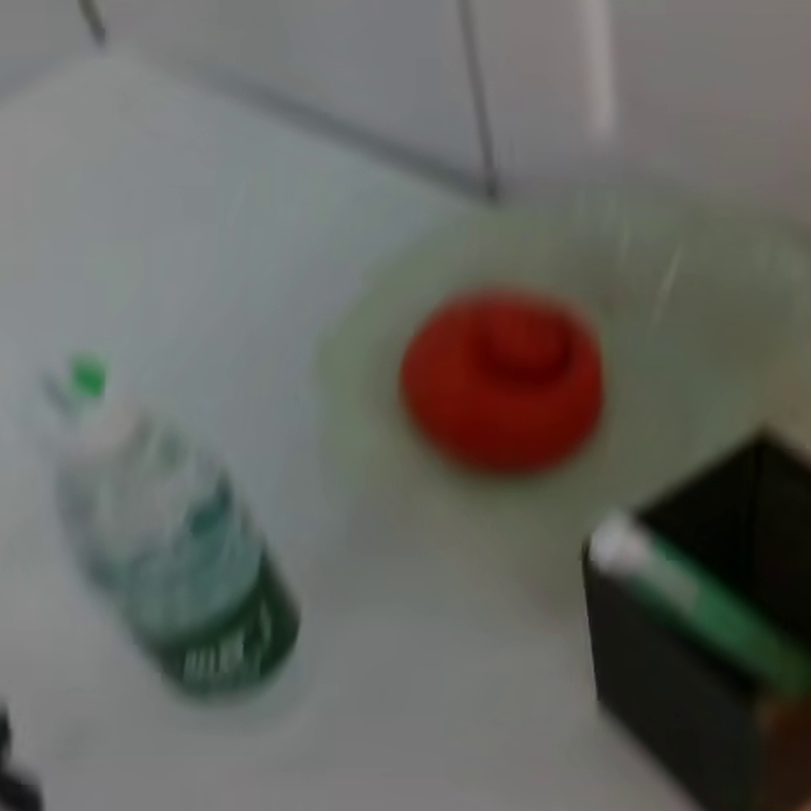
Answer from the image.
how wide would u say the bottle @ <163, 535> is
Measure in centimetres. 5 centimetres or so.
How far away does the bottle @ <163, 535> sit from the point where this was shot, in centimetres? That's 32 centimetres.
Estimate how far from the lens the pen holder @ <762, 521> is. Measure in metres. The camera is 0.36 metres from the pen holder @ <762, 521>.
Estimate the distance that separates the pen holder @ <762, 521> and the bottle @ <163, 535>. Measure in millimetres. Somewhere around 197 millimetres.
